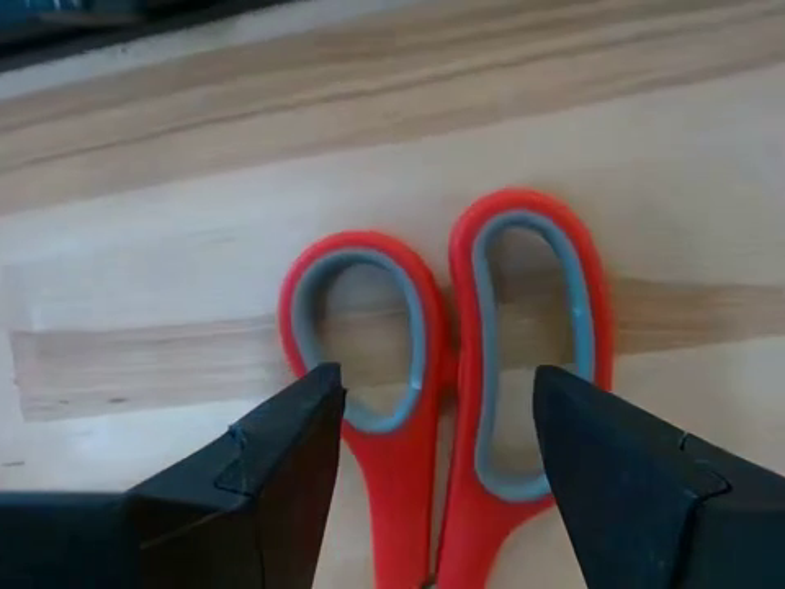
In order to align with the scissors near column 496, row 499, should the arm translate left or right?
right
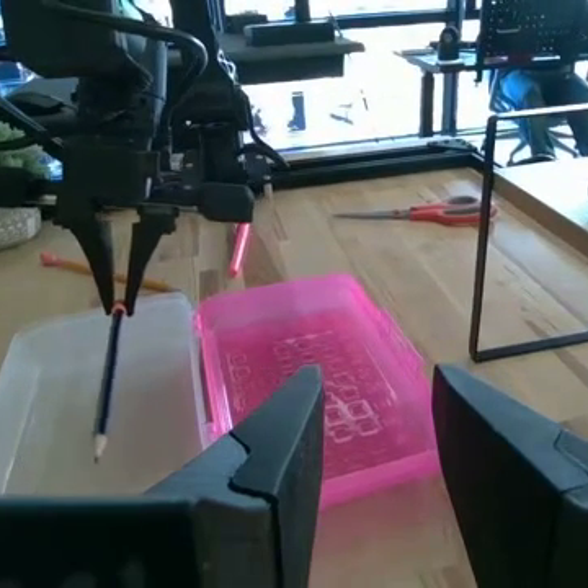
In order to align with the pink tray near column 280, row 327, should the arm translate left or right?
left
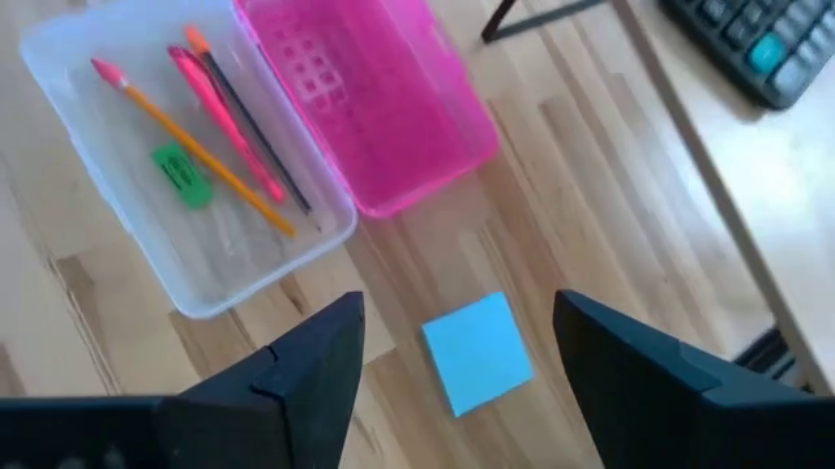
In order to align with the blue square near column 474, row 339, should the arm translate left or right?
right
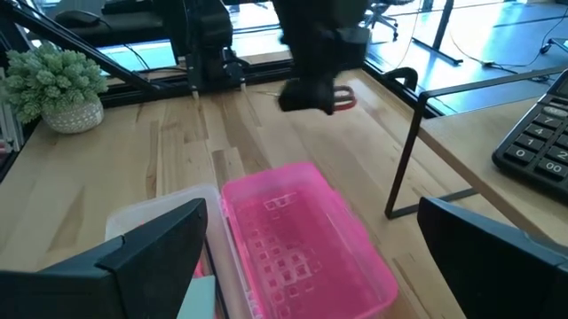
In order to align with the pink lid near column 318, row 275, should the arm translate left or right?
right
